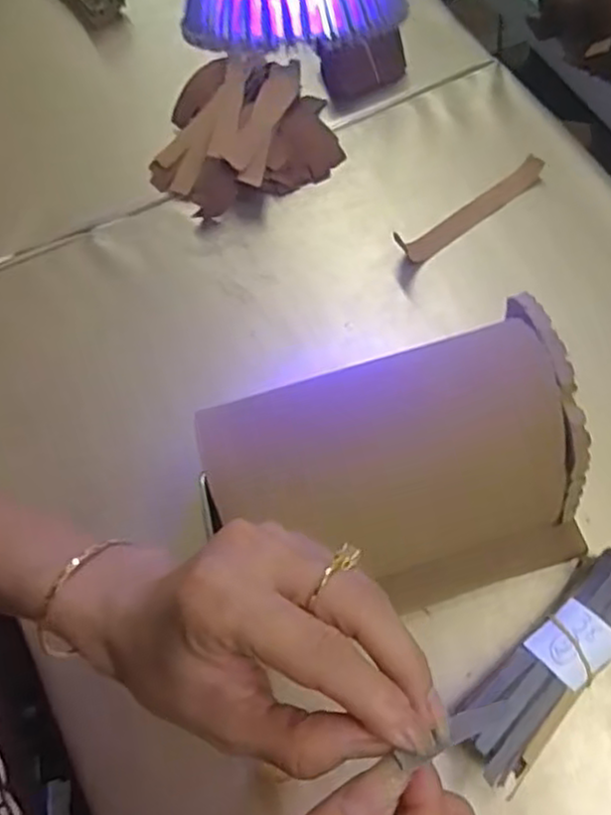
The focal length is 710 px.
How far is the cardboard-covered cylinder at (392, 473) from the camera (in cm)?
41.7
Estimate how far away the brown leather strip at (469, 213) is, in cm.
55.3
